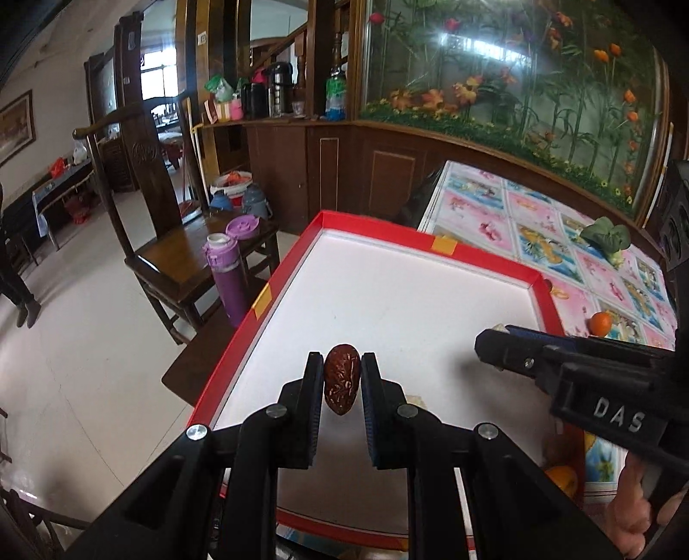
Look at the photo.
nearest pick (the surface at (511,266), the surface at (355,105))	the surface at (511,266)
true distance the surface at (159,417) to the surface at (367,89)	1.828 meters
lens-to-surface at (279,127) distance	1.218 meters
